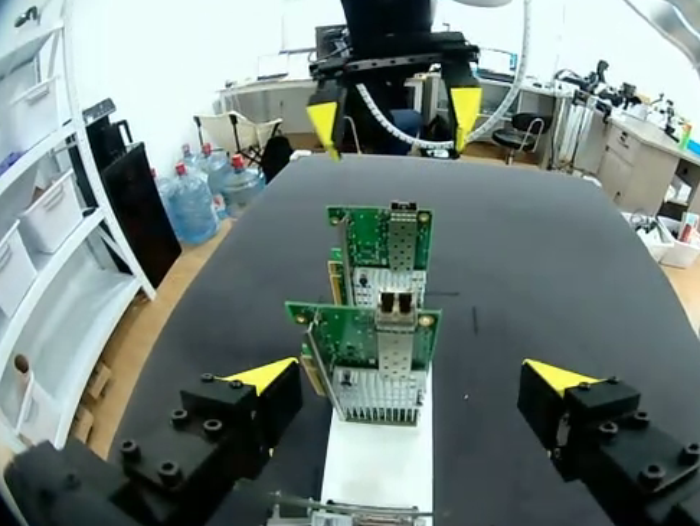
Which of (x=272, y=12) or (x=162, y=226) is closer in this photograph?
(x=162, y=226)

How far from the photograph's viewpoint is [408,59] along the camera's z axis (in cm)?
19.8

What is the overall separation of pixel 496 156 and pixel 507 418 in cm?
267.9

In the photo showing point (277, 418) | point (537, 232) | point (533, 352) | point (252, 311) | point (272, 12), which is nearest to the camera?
point (277, 418)

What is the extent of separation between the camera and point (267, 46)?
2.434 m

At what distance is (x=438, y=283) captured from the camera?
329 millimetres

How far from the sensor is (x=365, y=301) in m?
0.218

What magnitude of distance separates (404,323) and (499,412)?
174 mm

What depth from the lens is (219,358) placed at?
278 mm

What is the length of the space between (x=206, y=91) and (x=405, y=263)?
2622 mm

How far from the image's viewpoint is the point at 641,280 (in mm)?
284

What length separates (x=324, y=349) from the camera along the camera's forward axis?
0.143 meters

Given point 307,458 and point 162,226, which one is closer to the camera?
point 307,458

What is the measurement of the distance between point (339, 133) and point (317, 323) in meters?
0.128

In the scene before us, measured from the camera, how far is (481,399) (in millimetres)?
221

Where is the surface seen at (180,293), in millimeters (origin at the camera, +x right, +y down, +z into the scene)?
(-911, 162, 1431)

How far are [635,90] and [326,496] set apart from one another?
94.76 inches

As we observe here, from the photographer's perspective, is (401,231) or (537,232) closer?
(401,231)

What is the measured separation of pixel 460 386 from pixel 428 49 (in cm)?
28.4

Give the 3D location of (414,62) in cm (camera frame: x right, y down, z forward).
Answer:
(4.4, -15.8, 19.8)

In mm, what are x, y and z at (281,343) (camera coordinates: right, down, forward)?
(-69, 79, 288)

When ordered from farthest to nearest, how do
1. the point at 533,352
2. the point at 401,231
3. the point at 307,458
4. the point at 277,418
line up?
1. the point at 533,352
2. the point at 307,458
3. the point at 401,231
4. the point at 277,418

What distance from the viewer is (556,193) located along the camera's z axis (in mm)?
465
